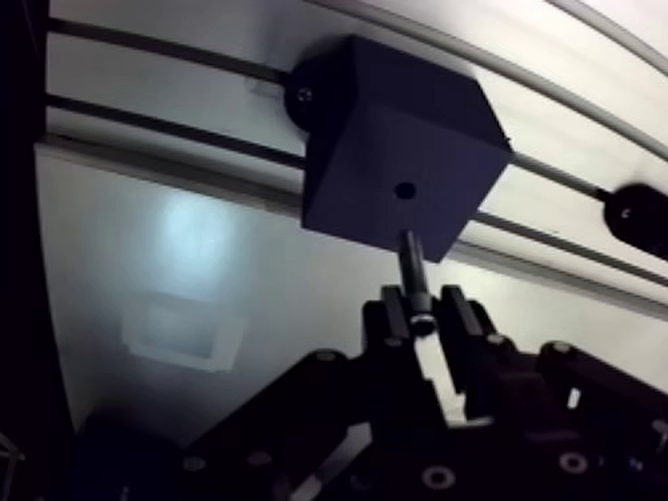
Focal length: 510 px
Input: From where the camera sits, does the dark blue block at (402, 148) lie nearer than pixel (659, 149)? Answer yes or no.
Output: Yes.
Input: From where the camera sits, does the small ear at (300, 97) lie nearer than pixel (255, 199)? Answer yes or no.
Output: Yes.
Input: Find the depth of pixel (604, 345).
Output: ~42.2 cm.
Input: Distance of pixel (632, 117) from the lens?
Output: ~26.9 cm.
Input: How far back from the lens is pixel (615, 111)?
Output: ~26.6 cm.
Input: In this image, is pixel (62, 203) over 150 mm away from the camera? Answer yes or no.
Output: Yes.
